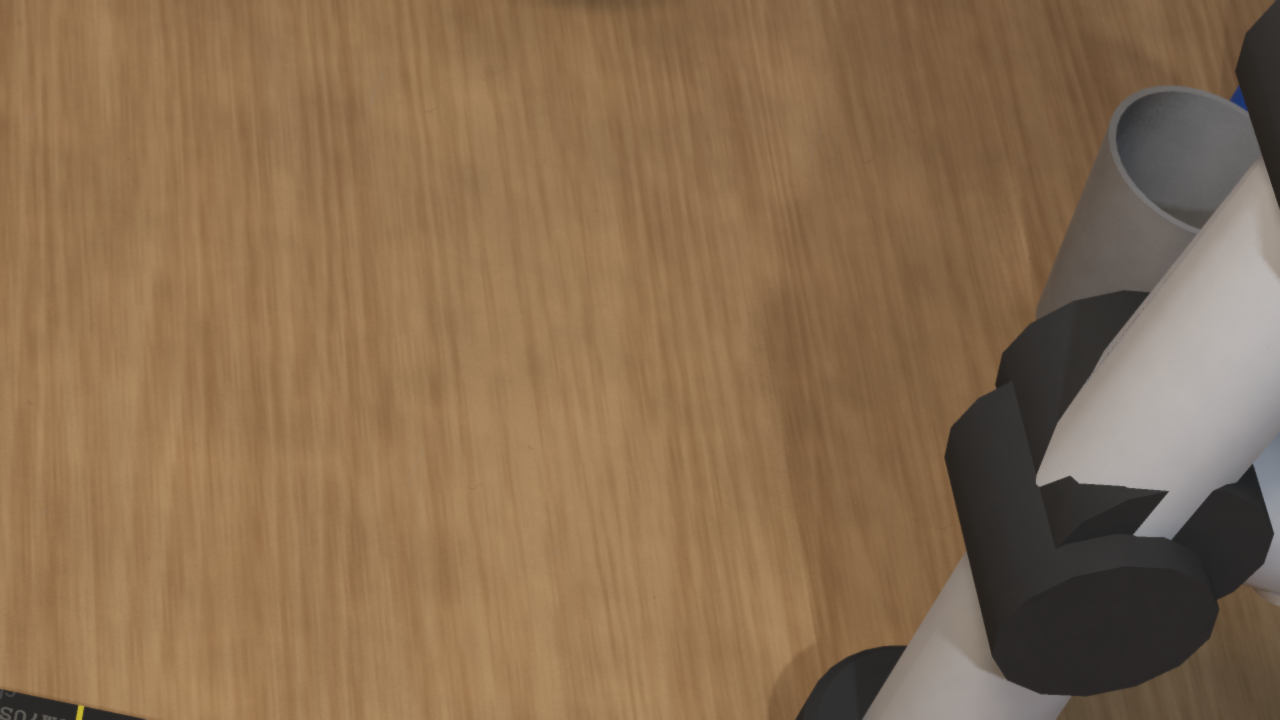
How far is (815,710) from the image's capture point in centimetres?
130.3

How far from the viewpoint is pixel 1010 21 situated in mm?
1616

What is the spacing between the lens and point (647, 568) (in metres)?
1.37

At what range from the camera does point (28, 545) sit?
129.0 centimetres

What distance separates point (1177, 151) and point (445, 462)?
32.5 centimetres

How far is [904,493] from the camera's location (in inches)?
56.15

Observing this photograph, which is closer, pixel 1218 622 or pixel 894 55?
pixel 1218 622

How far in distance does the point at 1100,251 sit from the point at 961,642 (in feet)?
0.86

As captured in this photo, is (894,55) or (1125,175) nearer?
(1125,175)

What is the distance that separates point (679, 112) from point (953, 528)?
21.6 cm

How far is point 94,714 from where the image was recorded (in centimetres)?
123.6

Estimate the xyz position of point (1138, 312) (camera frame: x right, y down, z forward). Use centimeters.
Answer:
(15.4, -1.5, 116.1)

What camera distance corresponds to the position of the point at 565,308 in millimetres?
1434

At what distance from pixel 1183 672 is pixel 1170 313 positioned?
32.0cm

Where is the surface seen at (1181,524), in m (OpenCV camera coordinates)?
(0.168, 0.051, 1.167)

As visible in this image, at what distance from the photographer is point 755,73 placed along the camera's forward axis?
1548 mm

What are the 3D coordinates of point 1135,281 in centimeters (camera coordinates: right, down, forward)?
(19.0, -3.0, 144.1)

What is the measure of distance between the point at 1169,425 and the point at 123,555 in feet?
1.24

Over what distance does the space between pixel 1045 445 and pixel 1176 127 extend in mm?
321

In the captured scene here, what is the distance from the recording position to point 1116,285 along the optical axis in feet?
4.75
